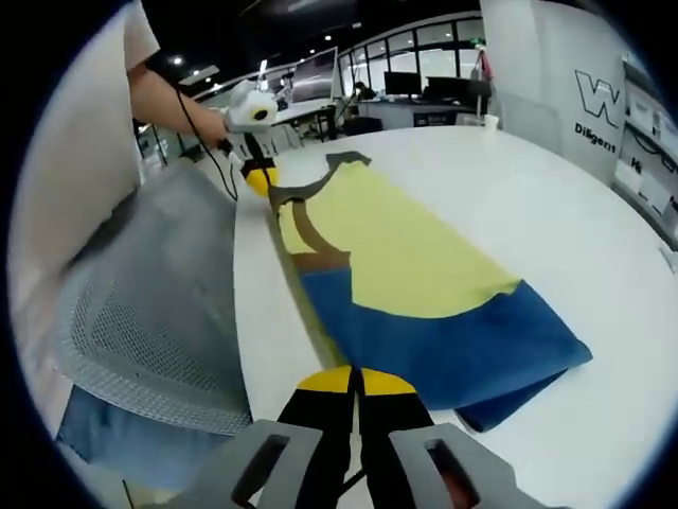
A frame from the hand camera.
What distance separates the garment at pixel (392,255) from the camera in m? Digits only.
0.240
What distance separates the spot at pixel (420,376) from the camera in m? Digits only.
0.140
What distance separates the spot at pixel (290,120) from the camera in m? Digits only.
0.621
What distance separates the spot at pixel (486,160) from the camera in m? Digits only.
0.446
